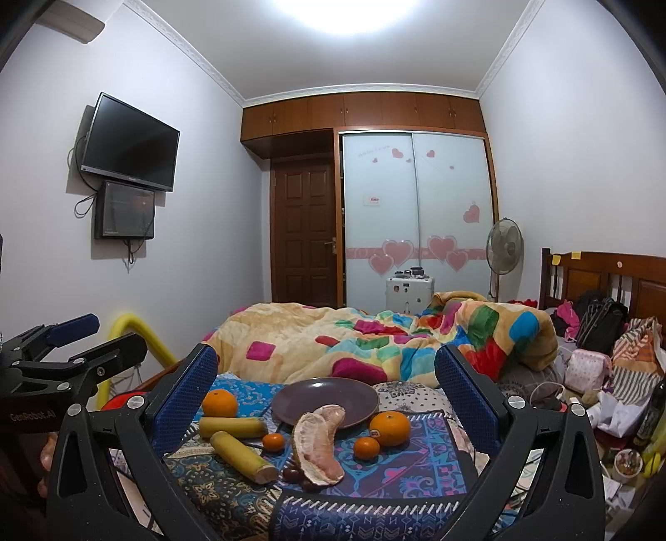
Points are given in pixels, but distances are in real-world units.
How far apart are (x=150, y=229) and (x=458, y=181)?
8.091 feet

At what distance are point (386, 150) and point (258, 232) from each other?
5.626 feet

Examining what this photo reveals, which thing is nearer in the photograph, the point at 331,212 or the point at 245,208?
the point at 245,208

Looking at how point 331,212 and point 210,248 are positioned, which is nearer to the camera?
point 210,248

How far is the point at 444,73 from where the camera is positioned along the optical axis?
1667 millimetres

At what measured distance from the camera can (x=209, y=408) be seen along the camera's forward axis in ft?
1.19

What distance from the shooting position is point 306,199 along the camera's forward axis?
2.95 m

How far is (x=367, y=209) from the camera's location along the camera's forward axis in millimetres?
2266

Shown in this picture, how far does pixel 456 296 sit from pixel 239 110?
268.6 centimetres

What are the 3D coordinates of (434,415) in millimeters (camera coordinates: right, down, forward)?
(189, 242, 369)

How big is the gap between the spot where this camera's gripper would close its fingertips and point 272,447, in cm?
27.6

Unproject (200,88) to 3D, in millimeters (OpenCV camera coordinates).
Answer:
(-1046, -1567, 1533)

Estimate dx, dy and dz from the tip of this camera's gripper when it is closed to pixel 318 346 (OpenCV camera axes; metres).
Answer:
(-0.024, 0.194, 0.690)

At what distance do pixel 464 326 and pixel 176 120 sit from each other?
212.3 cm

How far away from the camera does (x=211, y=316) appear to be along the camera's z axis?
6.550 ft

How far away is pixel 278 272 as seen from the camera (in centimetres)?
309.2

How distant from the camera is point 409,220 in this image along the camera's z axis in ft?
7.19

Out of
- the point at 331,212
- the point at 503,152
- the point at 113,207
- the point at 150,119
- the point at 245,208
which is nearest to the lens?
the point at 113,207

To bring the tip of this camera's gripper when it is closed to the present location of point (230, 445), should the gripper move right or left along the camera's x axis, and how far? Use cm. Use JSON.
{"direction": "left", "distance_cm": 12.7}

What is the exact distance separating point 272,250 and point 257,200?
0.64 metres

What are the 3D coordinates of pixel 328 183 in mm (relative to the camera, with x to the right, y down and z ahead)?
(38, -1083, 2877)

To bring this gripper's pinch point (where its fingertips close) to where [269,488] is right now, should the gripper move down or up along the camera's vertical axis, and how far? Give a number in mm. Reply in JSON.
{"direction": "down", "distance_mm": 219}

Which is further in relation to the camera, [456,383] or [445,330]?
[445,330]

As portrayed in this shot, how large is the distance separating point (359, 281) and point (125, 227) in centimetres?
189.5

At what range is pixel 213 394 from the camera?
1.262 feet

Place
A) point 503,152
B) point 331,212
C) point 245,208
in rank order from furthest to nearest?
1. point 331,212
2. point 245,208
3. point 503,152

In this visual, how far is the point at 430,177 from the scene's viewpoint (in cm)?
210.6
